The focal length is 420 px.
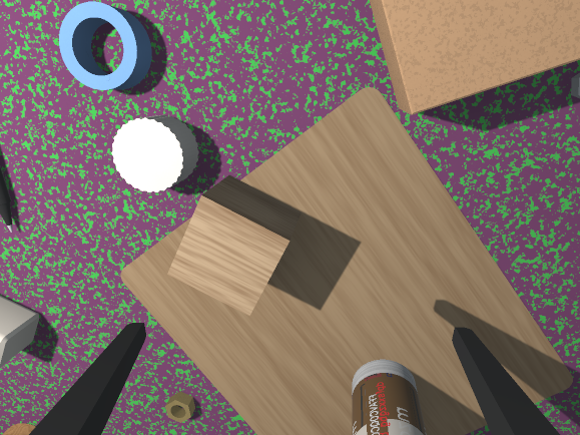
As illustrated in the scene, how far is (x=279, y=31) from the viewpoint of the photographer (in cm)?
24.7

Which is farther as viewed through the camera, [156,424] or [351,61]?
[156,424]

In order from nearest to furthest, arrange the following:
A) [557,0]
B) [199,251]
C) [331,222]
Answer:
[557,0], [199,251], [331,222]

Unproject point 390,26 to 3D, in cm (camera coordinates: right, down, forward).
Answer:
(4.5, -8.5, 18.4)

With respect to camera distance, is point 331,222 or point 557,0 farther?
point 331,222

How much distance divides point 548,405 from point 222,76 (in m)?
0.320

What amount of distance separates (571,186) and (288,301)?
7.71 inches

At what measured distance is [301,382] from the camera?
1.049 feet

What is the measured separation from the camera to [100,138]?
28.4cm

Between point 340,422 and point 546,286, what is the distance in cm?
18.2

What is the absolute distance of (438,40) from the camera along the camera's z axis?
18.3cm

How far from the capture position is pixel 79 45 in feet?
0.837

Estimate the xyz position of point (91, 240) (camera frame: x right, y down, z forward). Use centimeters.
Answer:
(-14.5, 1.6, 30.9)

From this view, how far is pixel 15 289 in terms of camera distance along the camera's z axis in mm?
332

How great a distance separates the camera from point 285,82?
255 millimetres

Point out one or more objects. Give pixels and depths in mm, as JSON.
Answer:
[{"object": "box", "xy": [480, 30], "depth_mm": 179}, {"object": "cap", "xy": [154, 152], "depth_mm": 253}, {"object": "bottle", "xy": [387, 411], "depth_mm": 255}, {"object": "block", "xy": [233, 243], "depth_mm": 233}]

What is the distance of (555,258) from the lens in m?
0.264

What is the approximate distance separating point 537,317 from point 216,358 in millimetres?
232
